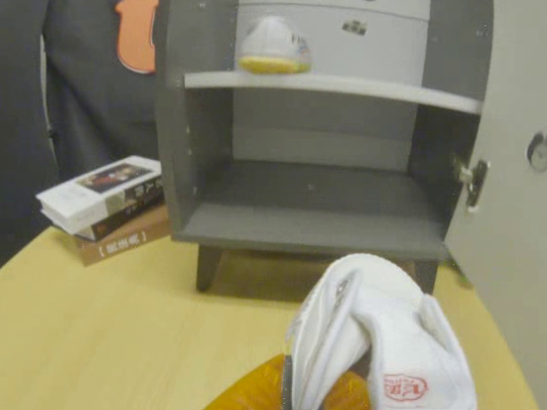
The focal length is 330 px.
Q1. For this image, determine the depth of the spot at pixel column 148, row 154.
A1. 0.761 meters.

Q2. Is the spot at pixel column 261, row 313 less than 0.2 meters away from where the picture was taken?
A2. No.

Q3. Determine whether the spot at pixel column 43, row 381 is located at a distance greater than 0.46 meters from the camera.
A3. No.

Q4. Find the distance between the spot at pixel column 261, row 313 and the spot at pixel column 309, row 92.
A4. 0.423 meters.

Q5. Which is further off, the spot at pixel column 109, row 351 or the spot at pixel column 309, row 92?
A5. The spot at pixel column 309, row 92.

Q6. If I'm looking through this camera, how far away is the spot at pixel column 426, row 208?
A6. 0.436 meters.

